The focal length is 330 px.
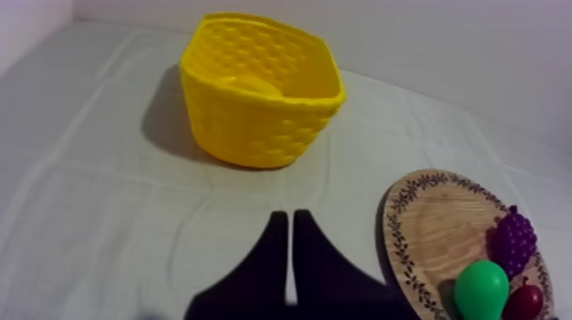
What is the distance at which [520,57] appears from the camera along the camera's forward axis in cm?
67.8

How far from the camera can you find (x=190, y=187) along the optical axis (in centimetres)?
35.5

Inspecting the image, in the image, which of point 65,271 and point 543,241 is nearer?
point 65,271

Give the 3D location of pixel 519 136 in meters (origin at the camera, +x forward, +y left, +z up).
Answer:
(0.813, -0.710, 0.078)

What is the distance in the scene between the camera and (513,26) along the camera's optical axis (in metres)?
0.625

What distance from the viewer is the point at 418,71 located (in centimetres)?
71.2

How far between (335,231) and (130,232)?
222 millimetres

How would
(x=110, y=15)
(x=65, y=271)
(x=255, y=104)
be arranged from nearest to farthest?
(x=65, y=271)
(x=255, y=104)
(x=110, y=15)

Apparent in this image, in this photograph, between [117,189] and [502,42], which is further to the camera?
[502,42]

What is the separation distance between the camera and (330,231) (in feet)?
1.199

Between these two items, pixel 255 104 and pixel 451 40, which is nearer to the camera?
pixel 255 104

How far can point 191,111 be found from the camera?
13.96 inches

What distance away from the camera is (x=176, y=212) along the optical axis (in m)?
0.324

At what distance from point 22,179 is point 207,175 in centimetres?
22.6

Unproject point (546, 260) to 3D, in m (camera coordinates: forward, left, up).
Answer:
(0.427, -0.462, -0.173)

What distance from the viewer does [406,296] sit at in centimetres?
30.3

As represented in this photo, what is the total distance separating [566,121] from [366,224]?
984mm

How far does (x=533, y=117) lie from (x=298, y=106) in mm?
898

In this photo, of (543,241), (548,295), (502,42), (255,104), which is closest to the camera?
(255,104)

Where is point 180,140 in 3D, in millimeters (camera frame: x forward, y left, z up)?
(405, 133, 27)

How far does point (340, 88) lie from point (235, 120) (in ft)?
0.413

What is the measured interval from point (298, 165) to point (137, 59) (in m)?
0.352

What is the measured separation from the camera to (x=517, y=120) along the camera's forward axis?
0.809 metres
